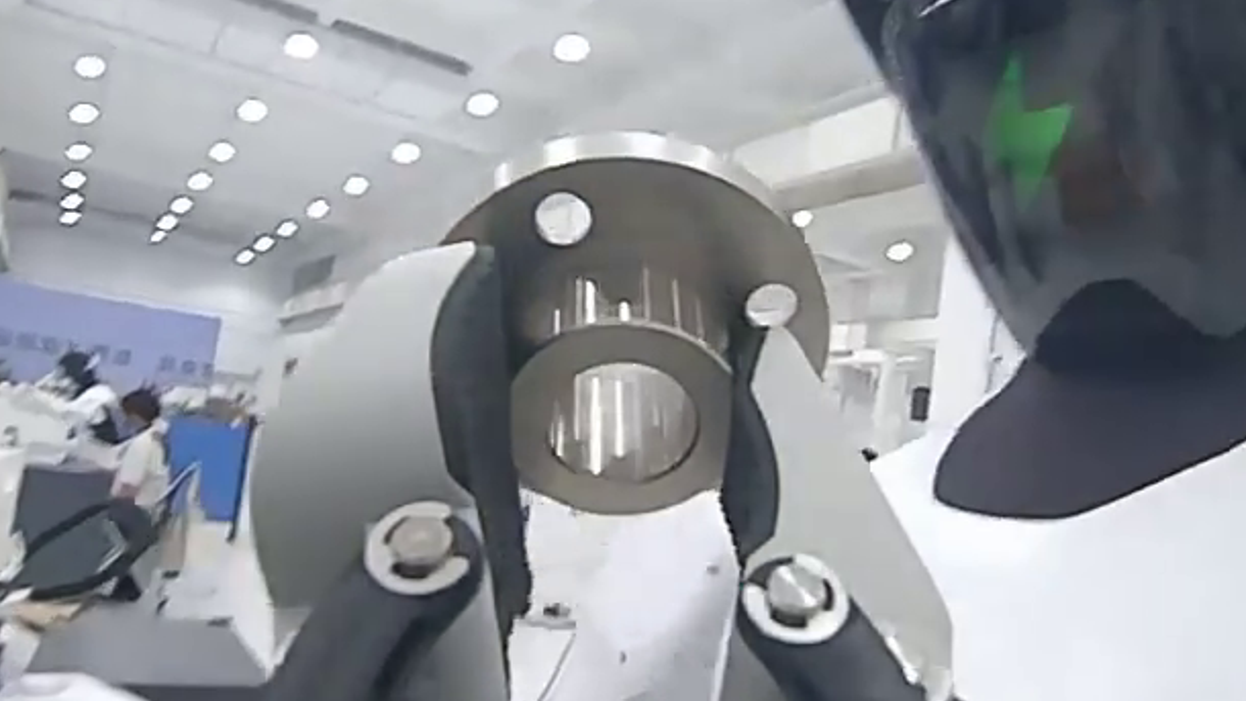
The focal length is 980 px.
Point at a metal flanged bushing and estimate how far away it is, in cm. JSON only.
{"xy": [636, 254], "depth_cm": 12.6}
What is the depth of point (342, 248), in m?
8.40
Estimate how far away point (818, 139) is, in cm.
752.5
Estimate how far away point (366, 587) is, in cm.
8.6
